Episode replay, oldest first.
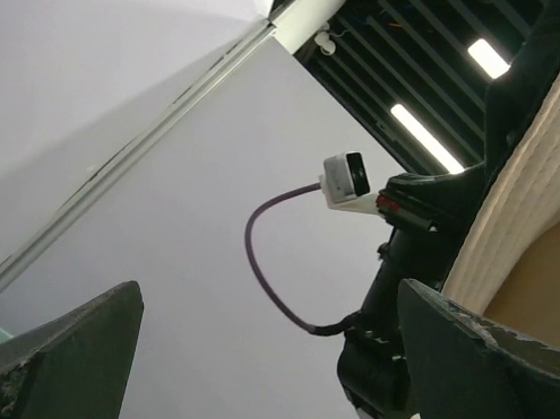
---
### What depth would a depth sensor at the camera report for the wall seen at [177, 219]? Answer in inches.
34.3 in

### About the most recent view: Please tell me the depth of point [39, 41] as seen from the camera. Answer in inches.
14.8 in

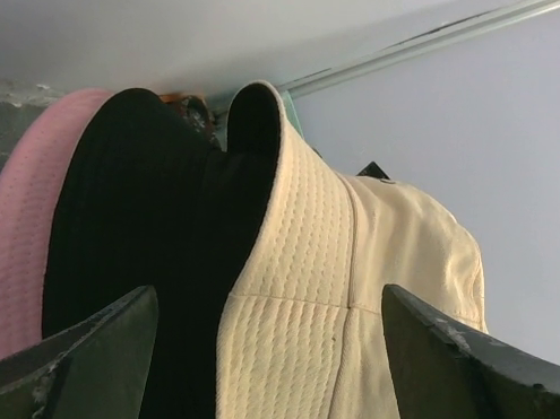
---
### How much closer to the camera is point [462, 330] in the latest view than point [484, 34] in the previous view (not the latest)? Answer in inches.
71.0 in

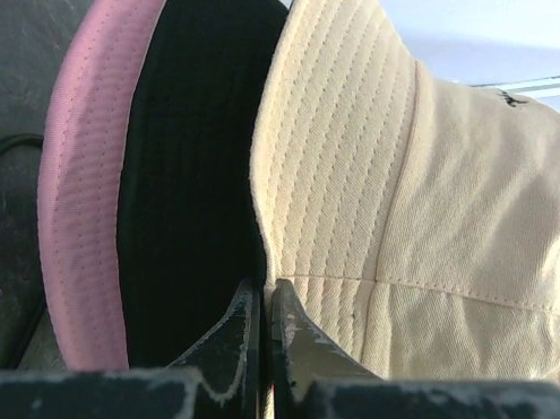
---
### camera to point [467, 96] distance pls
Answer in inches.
8.5 in

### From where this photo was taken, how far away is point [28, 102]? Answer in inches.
9.1 in

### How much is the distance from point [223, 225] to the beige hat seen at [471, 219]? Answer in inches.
4.5 in

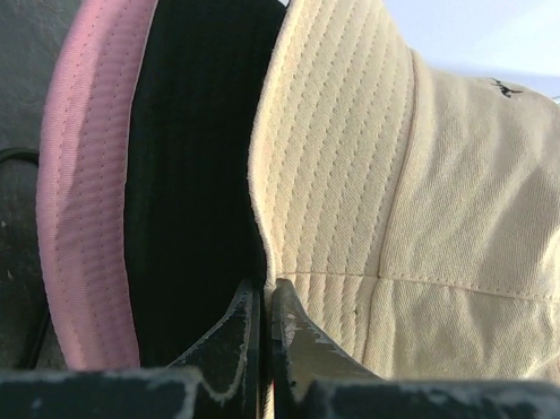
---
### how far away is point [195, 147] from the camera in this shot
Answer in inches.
5.9 in

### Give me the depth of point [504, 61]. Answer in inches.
27.0 in

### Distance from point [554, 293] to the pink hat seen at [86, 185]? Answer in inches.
7.2 in

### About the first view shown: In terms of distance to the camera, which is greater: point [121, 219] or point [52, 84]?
point [121, 219]

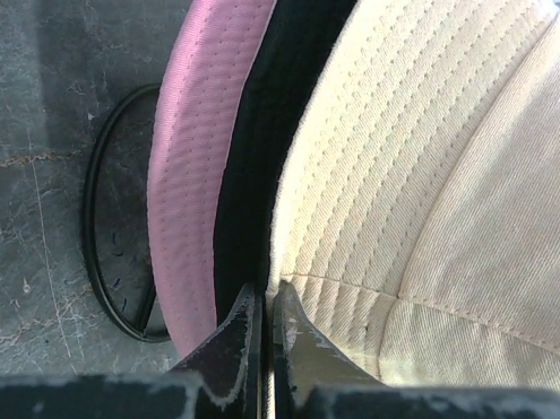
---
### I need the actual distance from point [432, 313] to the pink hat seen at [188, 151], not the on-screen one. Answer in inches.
4.9 in

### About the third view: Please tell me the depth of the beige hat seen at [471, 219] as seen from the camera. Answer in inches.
7.8 in

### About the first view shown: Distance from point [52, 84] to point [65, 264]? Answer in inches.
18.4 in

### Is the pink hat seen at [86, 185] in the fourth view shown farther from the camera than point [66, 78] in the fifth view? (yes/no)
no

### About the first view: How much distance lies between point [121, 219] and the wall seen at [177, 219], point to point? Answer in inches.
4.1 in

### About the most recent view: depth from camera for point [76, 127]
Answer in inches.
7.1 in

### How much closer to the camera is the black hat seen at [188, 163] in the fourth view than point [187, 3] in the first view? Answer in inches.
16.7 in

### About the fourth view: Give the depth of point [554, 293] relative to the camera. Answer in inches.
7.1 in

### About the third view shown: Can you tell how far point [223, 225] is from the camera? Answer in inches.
6.1 in

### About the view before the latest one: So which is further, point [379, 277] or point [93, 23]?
point [379, 277]

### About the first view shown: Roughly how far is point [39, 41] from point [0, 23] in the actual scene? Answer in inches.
2.0 in

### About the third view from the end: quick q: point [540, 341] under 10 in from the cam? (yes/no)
yes

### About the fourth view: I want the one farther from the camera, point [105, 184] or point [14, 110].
point [14, 110]

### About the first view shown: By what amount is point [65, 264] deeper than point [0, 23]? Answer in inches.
19.3 in

